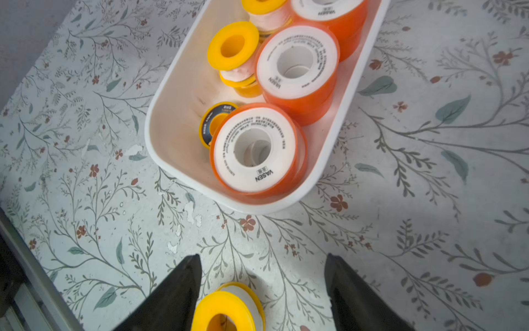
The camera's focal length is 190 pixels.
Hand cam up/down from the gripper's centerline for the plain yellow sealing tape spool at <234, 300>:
down
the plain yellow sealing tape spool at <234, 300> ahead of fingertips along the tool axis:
22 millimeters
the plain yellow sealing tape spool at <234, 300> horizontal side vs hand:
left
